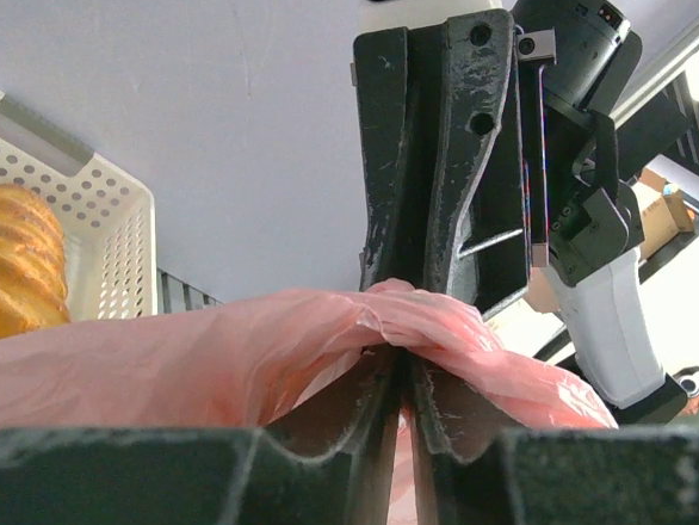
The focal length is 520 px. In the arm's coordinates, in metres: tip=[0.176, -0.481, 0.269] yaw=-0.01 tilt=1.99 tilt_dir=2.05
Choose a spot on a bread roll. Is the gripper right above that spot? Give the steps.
Bread roll: pixel (16, 259)
Where the gripper would land: (395, 340)
Error right in the picture ≈ -0.185 m
Error up in the picture ≈ 0.236 m
Picture right, in the arm's axes = (cos(yaw), sin(yaw)) = (cos(-0.01), sin(-0.01)) = (1.000, -0.010)
Picture up, in the arm's axes = (-sin(yaw), cos(yaw)) = (0.010, 1.000)
Move = error right × picture right + error up × picture up = -0.185 × (1.000, -0.010) + 0.236 × (0.010, 1.000) = (-0.183, 0.238) m
New position = tip + move = (0.176, -0.481) + (-0.183, 0.238) = (-0.007, -0.243) m
Length of the move = √((-0.183)² + 0.238²) = 0.300 m
Lined up (within 0.02 m)? 0.300 ≥ 0.02, so no
